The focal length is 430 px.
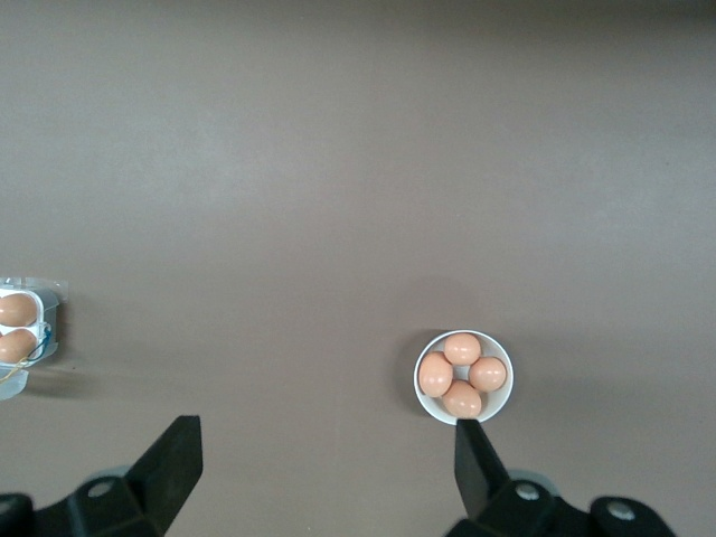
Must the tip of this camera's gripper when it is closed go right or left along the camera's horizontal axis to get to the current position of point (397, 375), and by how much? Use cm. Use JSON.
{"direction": "right", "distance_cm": 5.9}

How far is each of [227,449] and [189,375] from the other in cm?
11.4

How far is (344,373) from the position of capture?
0.570 metres

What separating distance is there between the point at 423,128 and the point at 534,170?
0.148 metres

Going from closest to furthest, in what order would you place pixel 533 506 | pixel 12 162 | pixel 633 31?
pixel 533 506
pixel 633 31
pixel 12 162

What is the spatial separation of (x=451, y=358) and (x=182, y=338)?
1.143 ft

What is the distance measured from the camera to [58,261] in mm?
565

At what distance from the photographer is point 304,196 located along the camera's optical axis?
1.798ft

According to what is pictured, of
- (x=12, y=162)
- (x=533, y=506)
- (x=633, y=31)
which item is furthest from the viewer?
(x=12, y=162)

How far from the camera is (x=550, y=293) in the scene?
55.2cm

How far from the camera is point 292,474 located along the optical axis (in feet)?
1.925

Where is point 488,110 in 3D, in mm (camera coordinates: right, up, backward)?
(157, 197, -531)

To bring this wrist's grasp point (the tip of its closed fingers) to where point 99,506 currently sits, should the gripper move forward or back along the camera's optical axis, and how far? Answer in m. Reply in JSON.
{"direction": "back", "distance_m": 0.065}

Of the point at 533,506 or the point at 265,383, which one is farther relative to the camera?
the point at 265,383

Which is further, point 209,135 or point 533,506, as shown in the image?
point 209,135

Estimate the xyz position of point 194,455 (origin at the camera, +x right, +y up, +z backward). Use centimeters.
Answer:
(-5.7, -6.3, -14.6)

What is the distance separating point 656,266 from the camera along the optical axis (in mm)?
545

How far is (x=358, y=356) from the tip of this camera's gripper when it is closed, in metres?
0.407

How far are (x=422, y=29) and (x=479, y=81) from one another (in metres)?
0.093

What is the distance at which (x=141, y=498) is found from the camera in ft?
0.369

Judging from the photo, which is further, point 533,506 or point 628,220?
point 628,220

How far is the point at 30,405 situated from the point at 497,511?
2.294ft

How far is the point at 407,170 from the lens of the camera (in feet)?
1.776

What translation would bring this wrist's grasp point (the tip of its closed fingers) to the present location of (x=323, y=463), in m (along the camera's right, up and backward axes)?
(-0.039, -0.202, -0.420)

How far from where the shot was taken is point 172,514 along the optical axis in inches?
4.92

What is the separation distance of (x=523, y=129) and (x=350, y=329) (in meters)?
0.331

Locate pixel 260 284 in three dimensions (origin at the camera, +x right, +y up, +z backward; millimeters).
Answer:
(-130, -19, -561)
